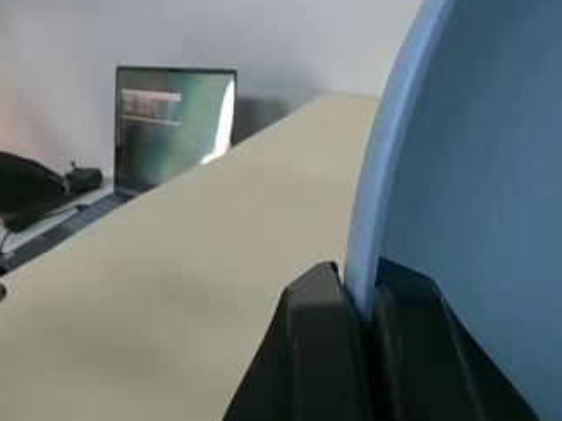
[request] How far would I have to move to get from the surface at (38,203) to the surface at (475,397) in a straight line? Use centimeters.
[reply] Roughly 26.2 cm.
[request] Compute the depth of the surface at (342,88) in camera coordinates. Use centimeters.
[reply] Around 82.0 cm.
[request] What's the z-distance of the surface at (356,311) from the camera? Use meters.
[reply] It's roughly 0.082 m from the lens.
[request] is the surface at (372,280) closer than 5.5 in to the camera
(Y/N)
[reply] Y.
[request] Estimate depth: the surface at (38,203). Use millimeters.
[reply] I'd estimate 296 mm.
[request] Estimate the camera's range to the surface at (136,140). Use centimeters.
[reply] Close to 101.6 cm.
